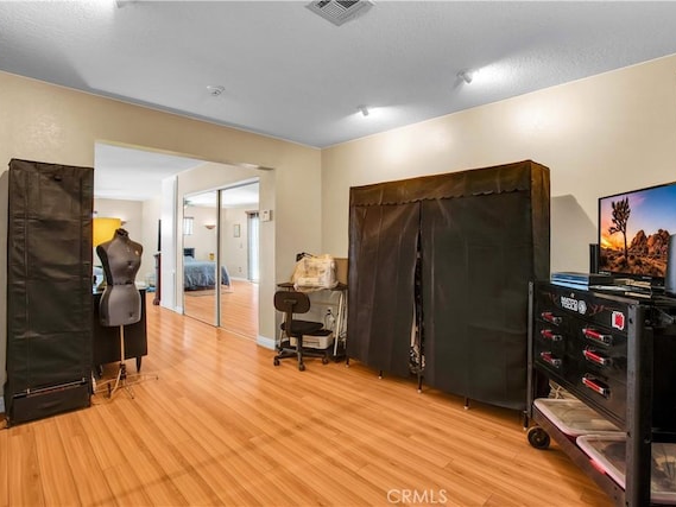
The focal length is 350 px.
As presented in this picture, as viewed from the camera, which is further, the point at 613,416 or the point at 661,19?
the point at 661,19

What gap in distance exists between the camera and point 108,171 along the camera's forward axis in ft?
20.7

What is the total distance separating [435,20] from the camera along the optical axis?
203 centimetres

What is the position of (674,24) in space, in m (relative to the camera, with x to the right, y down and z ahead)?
(1.95, -1.33, 2.07)

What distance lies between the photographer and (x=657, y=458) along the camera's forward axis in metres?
1.69

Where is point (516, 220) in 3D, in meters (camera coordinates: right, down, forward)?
(1.29, -0.24, 2.55)

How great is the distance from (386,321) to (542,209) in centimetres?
160

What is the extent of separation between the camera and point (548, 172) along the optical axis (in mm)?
2739

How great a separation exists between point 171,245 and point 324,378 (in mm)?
4547

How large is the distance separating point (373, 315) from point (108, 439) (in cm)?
229

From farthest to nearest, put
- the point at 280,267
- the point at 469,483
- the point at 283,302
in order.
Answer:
the point at 280,267
the point at 283,302
the point at 469,483

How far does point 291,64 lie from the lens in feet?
8.27

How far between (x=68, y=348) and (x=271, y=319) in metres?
2.16

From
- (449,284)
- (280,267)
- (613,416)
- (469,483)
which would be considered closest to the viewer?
(613,416)

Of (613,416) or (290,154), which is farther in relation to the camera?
(290,154)

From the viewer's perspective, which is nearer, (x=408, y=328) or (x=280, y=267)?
(x=408, y=328)

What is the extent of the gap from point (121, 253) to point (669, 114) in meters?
4.30

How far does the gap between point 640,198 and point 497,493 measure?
1.86m

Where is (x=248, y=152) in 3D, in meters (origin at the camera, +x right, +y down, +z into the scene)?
(-1.05, -1.19, 4.07)

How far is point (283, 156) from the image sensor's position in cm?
441

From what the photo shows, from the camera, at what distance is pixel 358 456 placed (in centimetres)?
218

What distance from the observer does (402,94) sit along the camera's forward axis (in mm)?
3043

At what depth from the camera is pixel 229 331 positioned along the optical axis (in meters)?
5.24
